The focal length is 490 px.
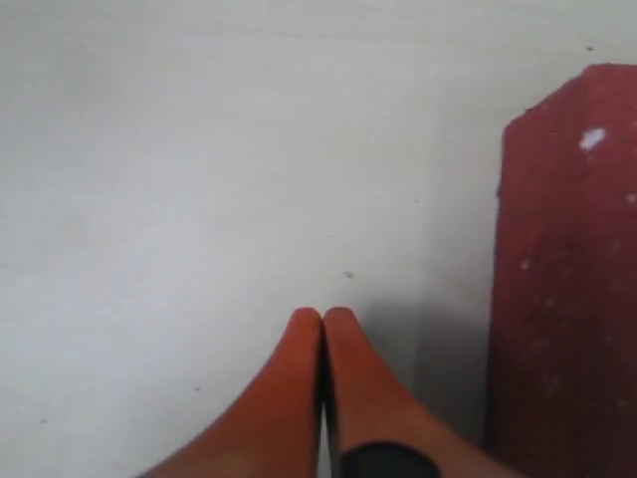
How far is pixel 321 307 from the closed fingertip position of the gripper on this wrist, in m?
0.03

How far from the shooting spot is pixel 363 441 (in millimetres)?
65

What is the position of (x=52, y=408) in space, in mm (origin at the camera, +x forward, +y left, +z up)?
(144, 77, -56)

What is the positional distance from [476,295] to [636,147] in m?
0.07

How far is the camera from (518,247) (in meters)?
0.14

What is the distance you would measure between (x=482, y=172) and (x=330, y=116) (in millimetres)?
54

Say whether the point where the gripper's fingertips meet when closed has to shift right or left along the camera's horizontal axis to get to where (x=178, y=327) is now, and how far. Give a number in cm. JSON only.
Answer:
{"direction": "left", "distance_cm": 4.4}

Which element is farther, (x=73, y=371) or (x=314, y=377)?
(x=73, y=371)

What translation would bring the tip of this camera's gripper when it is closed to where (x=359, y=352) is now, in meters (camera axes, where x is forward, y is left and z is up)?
(-0.027, -0.006, 0.006)

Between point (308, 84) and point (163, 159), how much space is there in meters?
0.05

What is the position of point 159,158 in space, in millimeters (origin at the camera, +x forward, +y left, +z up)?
(157, 50, 19)

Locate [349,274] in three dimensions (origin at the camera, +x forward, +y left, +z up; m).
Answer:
(0.156, -0.011, -0.018)

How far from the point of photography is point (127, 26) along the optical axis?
0.535 feet

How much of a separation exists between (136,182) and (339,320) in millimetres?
85

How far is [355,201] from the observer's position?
0.16m

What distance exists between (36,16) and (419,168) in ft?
0.44

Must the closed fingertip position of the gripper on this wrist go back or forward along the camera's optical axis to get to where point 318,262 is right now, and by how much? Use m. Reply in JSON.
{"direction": "forward", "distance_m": 0.036}

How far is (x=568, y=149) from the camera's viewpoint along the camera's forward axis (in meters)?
0.12

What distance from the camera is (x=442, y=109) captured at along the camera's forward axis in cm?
16.6

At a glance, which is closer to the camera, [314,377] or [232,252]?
[314,377]

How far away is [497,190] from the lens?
0.535 ft

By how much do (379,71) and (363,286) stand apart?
73mm

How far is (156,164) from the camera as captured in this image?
157 mm

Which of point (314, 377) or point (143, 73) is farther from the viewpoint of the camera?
point (143, 73)

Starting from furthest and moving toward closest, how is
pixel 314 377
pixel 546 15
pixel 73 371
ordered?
pixel 546 15 → pixel 73 371 → pixel 314 377

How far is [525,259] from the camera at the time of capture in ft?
0.44

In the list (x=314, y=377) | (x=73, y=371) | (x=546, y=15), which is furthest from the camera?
(x=546, y=15)
